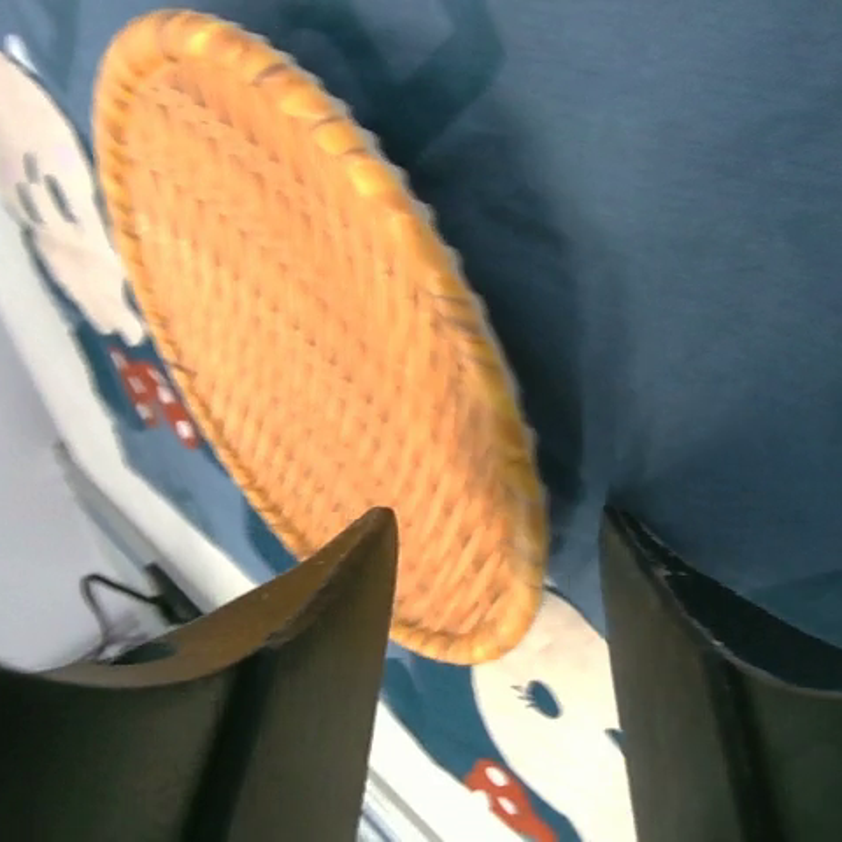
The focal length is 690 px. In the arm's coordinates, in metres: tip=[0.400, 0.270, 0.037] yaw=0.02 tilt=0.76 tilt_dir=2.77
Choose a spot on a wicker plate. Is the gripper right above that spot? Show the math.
Wicker plate: at (325, 341)
Where the gripper would land: (498, 518)
Gap right in the picture ≈ -0.072 m
Gap up in the picture ≈ 0.013 m
Picture right, in the arm's axes = (cos(yaw), sin(yaw)) = (cos(0.02), sin(0.02)) = (1.000, 0.020)
Picture up, in the arm's axes = (-sin(yaw), cos(yaw)) = (-0.020, 1.000)
Move = gap right × picture right + gap up × picture up = -0.072 × (1.000, 0.020) + 0.013 × (-0.020, 1.000) = (-0.072, 0.012) m
New position = tip + move = (0.400, 0.270) + (-0.072, 0.012) = (0.328, 0.282) m
Distance to move = √((-0.072)² + 0.012²) = 0.073 m
Lined up (within 0.02 m)? 0.073 ≥ 0.02, so no
